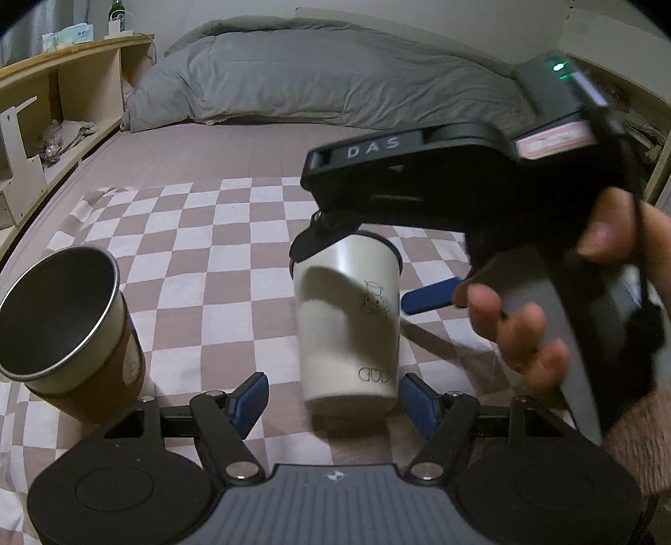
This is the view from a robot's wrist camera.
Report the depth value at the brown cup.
~0.137 m
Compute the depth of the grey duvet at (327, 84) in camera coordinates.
~0.769 m
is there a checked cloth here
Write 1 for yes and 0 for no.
1
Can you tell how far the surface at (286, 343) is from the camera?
~0.230 m
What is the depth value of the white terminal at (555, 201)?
I can't tell, because I don't see any white terminal.
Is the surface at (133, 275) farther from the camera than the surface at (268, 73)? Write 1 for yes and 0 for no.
0
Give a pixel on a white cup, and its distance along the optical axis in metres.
(346, 323), 0.165 m
